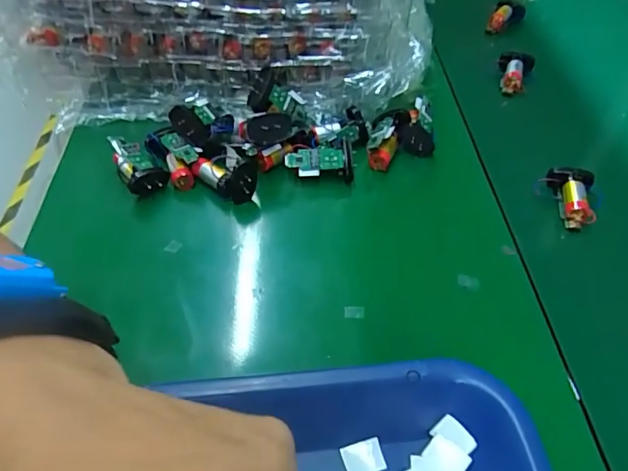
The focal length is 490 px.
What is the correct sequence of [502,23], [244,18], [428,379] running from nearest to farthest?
[428,379] < [244,18] < [502,23]

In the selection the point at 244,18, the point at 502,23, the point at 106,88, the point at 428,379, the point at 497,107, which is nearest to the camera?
the point at 428,379

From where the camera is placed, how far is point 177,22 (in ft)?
1.225

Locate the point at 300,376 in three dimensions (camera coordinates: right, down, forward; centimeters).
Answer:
(-0.7, 7.0, 24.4)

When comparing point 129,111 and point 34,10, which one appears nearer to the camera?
point 34,10

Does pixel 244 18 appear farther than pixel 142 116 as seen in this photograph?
No

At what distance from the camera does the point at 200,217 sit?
36.6 cm

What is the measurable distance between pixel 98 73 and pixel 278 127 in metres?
0.167

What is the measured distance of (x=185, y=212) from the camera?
14.78 inches

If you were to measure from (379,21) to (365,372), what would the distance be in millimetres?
272

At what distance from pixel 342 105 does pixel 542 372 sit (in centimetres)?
42.8

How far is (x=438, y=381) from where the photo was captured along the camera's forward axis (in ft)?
0.808

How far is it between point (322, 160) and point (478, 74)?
309 millimetres

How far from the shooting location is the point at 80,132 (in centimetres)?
40.9

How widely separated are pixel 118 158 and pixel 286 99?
135 mm

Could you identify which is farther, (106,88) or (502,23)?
(502,23)

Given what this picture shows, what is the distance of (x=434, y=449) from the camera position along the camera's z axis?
0.827 ft

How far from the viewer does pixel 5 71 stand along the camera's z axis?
393mm

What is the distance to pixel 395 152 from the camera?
406mm

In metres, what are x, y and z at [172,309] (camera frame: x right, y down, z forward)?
(-0.093, 0.048, 0.319)

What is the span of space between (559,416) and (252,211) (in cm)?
47.4

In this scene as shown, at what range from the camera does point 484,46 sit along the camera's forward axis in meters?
0.549

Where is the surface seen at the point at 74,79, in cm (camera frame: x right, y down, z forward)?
(-20.2, -13.1, 41.1)
